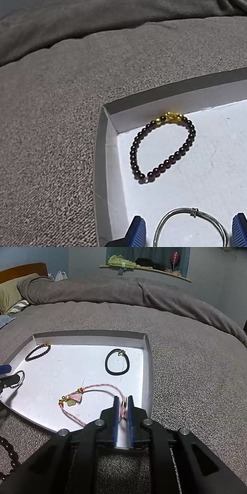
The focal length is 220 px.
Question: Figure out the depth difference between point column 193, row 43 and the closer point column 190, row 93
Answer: The gap is 16.8 centimetres.

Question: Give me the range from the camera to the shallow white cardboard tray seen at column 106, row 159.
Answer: Around 16.3 centimetres.

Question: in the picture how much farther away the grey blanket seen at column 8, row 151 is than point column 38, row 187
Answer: 6.1 centimetres behind.

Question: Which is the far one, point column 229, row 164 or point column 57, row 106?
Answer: Point column 57, row 106, I'd say.

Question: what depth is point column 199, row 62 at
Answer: 29.6 centimetres from the camera.

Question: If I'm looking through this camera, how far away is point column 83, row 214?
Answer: It's roughly 15.2 centimetres from the lens.

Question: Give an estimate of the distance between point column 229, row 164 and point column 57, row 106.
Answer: That's roughly 22.6 centimetres.

